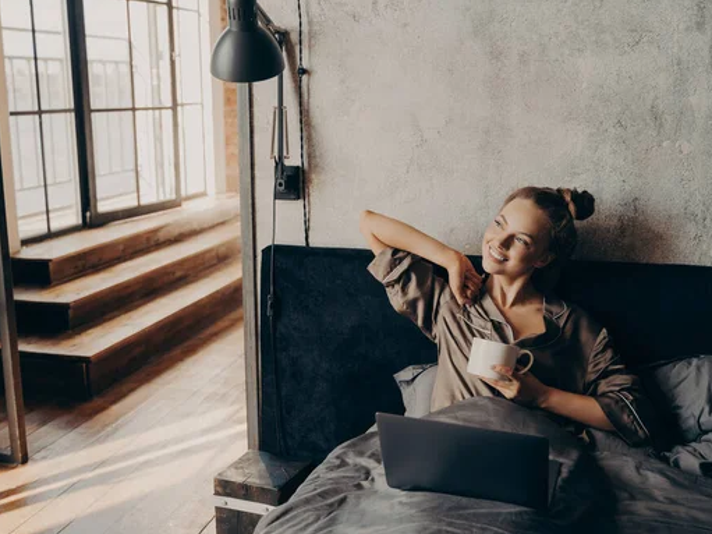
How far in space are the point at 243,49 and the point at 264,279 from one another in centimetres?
71

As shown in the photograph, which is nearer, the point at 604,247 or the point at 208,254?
the point at 604,247

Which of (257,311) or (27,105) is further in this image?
(27,105)

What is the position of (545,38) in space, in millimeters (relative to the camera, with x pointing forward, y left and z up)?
(2054, -514, 620)

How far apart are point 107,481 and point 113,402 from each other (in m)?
0.80

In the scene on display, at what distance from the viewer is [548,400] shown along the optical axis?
5.95 feet

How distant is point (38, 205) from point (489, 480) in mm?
3844

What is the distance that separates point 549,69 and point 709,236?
631 millimetres

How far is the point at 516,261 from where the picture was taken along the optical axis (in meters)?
1.88

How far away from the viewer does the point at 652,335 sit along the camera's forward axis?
6.67 ft

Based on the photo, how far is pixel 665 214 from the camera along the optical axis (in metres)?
2.07

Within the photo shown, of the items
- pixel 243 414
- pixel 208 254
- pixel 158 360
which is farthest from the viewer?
pixel 208 254

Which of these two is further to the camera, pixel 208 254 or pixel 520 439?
pixel 208 254

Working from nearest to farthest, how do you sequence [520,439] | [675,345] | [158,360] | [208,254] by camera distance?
[520,439] → [675,345] → [158,360] → [208,254]

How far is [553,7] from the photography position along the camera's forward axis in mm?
2032

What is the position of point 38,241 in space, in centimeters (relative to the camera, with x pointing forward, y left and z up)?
(448, 186, 15)

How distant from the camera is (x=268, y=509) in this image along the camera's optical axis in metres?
2.09

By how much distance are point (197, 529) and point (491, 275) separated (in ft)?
4.36

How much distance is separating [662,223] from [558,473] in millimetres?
858

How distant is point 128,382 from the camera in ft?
12.7

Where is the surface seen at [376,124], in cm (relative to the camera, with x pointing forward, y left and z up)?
(222, -6, 42)

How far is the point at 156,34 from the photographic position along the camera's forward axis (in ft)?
18.7

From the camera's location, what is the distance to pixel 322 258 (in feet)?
7.32
